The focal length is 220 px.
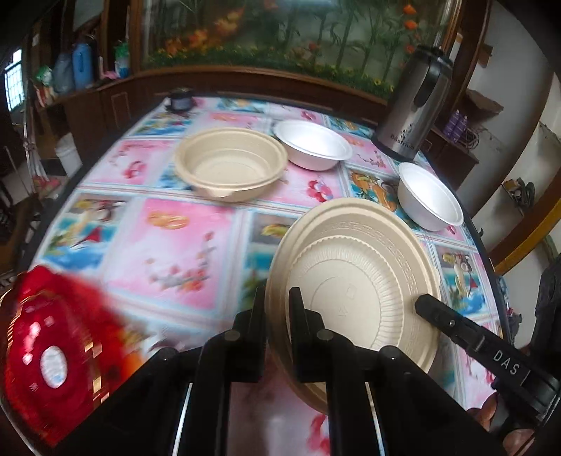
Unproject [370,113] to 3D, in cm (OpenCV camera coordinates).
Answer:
(55.3, -74.1, 105.3)

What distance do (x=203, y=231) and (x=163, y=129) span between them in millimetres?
288

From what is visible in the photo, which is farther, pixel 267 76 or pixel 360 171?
pixel 267 76

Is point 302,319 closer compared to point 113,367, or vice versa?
point 302,319

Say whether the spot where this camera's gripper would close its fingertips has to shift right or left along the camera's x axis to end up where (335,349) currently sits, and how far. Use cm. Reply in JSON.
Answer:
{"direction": "right", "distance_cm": 2.1}

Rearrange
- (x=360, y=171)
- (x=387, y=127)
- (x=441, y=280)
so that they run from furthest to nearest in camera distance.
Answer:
1. (x=387, y=127)
2. (x=360, y=171)
3. (x=441, y=280)

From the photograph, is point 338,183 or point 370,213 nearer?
point 370,213

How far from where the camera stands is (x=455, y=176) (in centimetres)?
114.6

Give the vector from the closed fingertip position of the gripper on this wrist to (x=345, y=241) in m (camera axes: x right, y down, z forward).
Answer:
(0.051, -0.032, 0.025)

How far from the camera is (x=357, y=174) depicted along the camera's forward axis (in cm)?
35.5

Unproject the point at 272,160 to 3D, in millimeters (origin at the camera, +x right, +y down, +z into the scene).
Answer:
(-7, -105, 284)

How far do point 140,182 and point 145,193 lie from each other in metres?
0.028

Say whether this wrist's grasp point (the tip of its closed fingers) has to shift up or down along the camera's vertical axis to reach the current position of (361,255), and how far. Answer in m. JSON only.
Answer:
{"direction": "up", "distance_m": 0.020}

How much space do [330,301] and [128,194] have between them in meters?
0.282

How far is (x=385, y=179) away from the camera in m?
0.369

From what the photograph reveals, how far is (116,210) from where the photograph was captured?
22.3 cm

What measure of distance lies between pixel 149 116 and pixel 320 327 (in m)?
0.550

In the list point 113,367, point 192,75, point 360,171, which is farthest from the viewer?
point 192,75

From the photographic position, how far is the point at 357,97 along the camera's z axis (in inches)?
38.73

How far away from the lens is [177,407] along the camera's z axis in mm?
51

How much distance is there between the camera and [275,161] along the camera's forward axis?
0.276m

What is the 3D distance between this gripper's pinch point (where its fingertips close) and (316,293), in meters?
0.031

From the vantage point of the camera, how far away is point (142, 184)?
25.6cm

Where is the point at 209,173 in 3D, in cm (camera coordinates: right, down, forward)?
(-9.7, -8.9, 28.6)

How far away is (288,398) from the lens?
14.3 centimetres

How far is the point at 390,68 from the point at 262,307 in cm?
147.8

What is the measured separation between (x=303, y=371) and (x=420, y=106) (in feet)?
1.651
